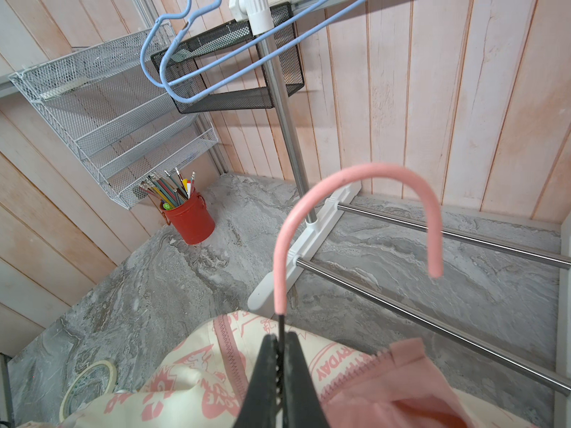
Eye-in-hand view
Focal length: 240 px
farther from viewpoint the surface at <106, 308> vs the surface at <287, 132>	the surface at <106, 308>
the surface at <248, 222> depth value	25.0 in
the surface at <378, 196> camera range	22.2 in
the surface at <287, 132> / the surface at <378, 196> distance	12.0 in
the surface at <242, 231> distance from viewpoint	24.3 in
